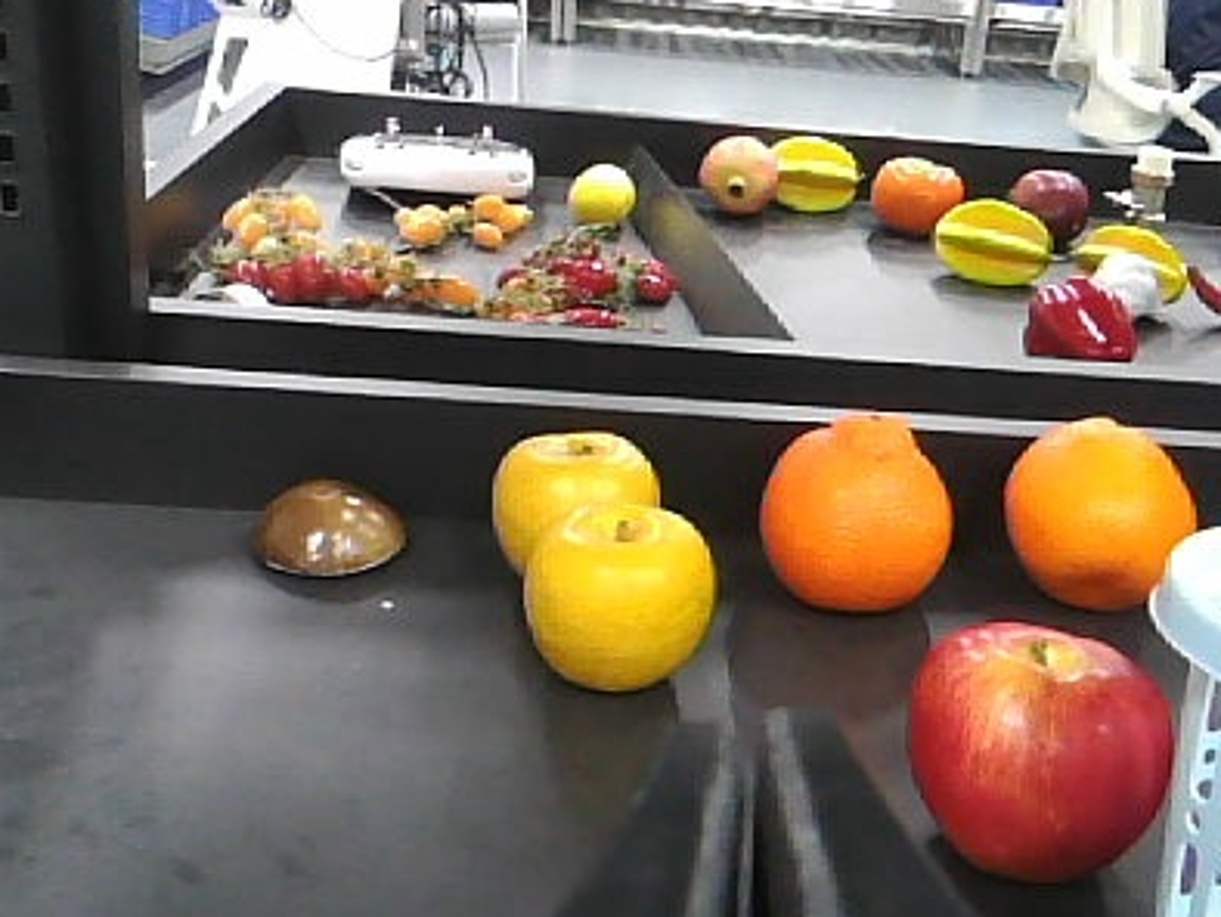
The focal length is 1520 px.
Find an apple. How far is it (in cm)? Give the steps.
Location: (1039, 741)
Edges: (1041, 627), (1041, 881)
Apparent size = 881 - 627 = 254 px
Actual size ≈ 9.3 cm
Depth = focal length × actual size / apparent size = 1520 × 9.3 / 254 = 55.7 cm
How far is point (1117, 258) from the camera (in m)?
1.275
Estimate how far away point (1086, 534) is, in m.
0.753
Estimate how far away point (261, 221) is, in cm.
122.4
